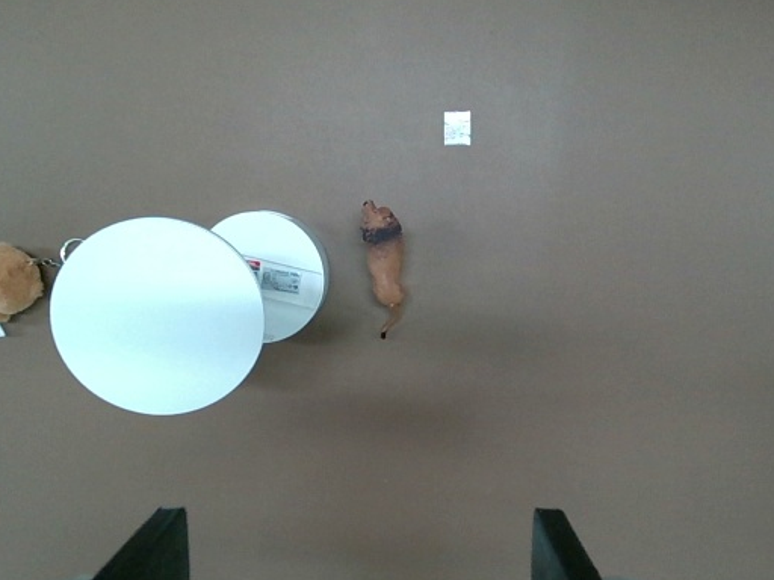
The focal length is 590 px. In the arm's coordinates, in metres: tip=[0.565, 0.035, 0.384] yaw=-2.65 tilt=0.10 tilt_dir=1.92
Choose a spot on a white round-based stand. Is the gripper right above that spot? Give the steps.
White round-based stand: at (157, 305)
Where the gripper would land: (393, 294)
Gap right in the image ≈ -0.128 m
Gap up in the image ≈ 0.030 m
Image right, in the arm's axes = (cos(yaw), sin(yaw)) = (cos(-2.65), sin(-2.65)) = (-0.882, -0.472)
Image up, in the arm's axes = (-sin(yaw), cos(yaw)) = (0.472, -0.882)
Move = gap right * image right + gap up * image up = -0.128 * (-0.882, -0.472) + 0.030 * (0.472, -0.882) = (0.127, 0.034) m
Goal = tip + move = (0.565, 0.035) + (0.127, 0.034) = (0.692, 0.069) m
Length of the move = sqrt(0.127^2 + 0.034^2) = 0.131 m
Lined up (within 0.02 m)? 0.131 >= 0.02, so no
